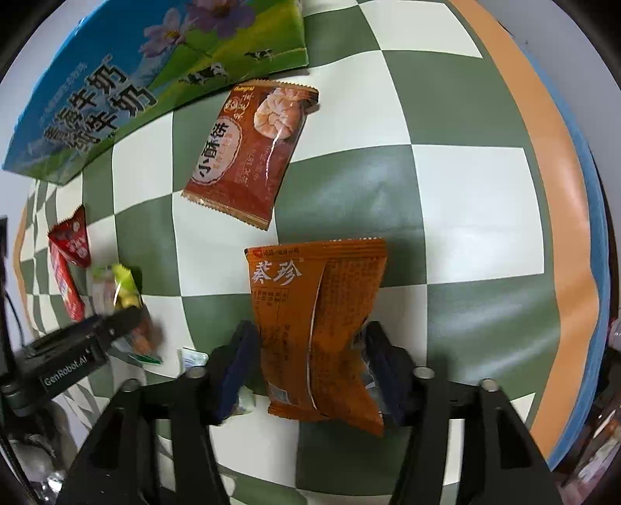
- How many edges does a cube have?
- A cube has 12 edges.
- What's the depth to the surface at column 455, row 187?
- The depth is 101 millimeters.
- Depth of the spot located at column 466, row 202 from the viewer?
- The spot located at column 466, row 202 sits about 100 millimeters away.
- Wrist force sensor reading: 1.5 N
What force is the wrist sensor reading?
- The wrist sensor is reading a force of 1.5 N.
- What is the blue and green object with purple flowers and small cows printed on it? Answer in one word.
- Box
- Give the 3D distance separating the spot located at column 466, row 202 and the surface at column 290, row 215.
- I'd say 93 millimeters.
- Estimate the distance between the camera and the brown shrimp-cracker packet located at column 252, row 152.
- I'd estimate 121 millimeters.
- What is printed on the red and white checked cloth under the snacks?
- The checks are green and white, not red.
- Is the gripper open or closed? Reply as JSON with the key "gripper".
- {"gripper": "open"}
